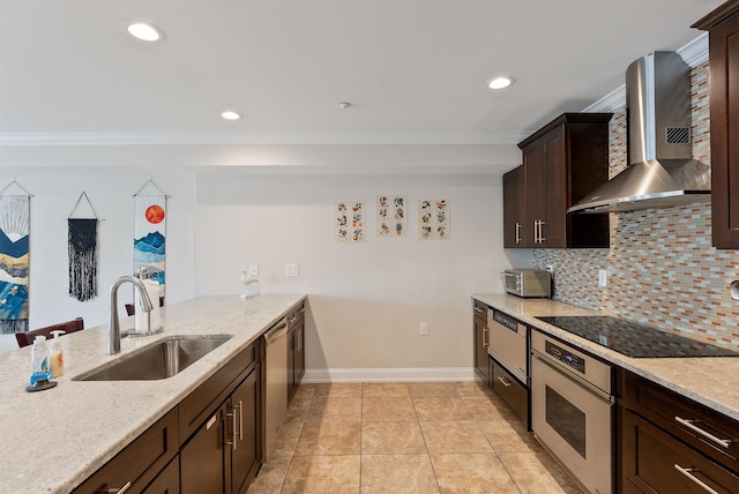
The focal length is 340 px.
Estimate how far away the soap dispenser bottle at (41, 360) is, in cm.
117.5
